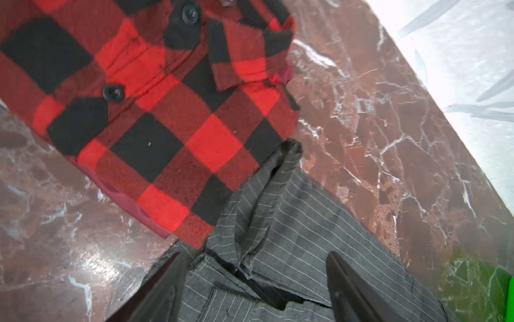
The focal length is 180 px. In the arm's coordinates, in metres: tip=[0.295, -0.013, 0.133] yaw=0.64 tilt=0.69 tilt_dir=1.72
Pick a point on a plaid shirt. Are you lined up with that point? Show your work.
Plaid shirt: at (200, 114)
Where the gripper would land if it went straight down: (218, 226)
Offset right in the image ≈ -0.025 m
Offset up in the image ≈ 0.096 m
Image right, in the arm's axes = (cos(yaw), sin(yaw)) = (cos(0.64), sin(0.64)) = (0.802, 0.597)
Image up, in the arm's axes = (-sin(yaw), cos(yaw)) = (-0.597, 0.802)
Move = offset right * image right + offset up * image up = -0.025 * (0.802, 0.597) + 0.096 * (-0.597, 0.802) = (-0.077, 0.062) m
New position = tip + move = (0.295, -0.013) + (-0.077, 0.062) = (0.218, 0.049) m
Distance to move = sqrt((-0.077)^2 + 0.062^2) = 0.099 m
Lined up (within 0.02 m)? 0.099 >= 0.02, so no
